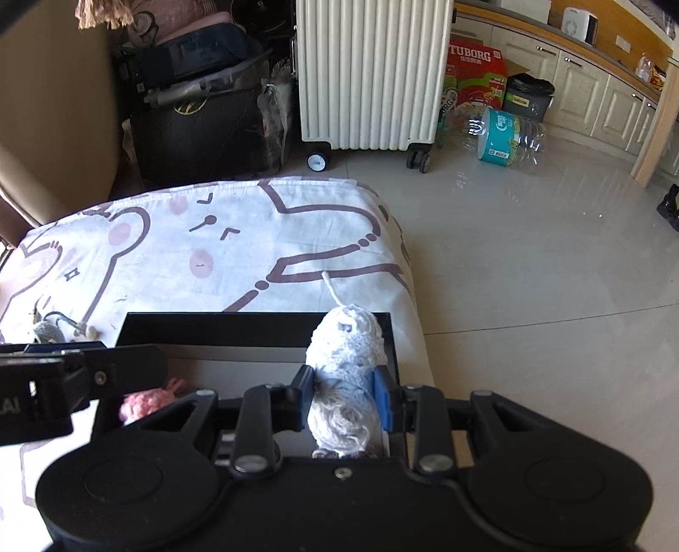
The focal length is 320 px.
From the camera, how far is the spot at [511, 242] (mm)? It's about 621 mm away.
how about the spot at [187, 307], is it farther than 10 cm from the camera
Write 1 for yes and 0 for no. 1
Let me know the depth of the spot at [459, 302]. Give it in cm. 52.0 cm or so.
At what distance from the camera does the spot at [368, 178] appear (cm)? Around 75.7 cm.
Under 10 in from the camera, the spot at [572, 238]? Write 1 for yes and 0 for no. 0
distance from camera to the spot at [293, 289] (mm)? Roughly 305 mm from the viewpoint.
